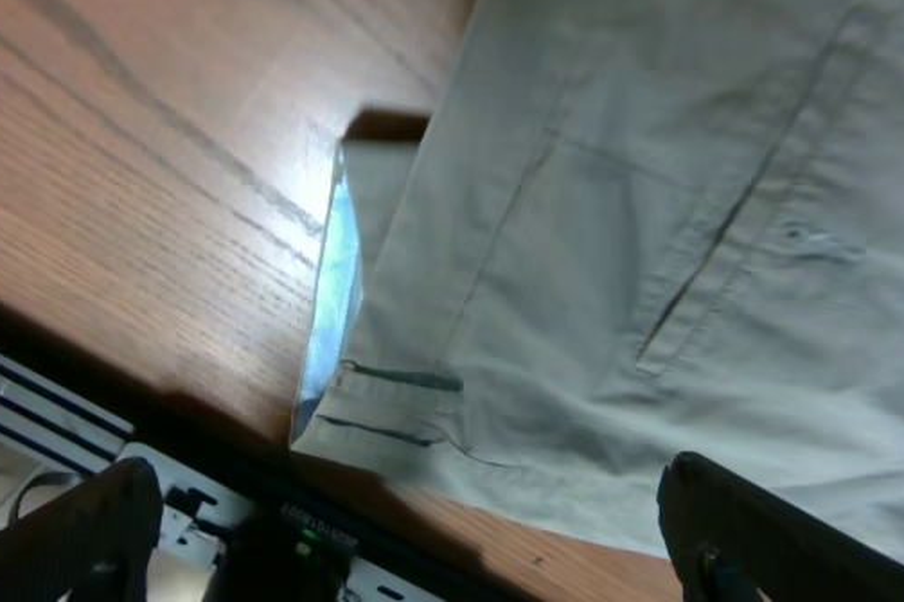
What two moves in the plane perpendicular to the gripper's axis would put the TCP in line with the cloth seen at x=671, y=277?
Right by 0.100 m, down by 0.024 m
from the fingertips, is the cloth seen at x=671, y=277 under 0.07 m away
Nope
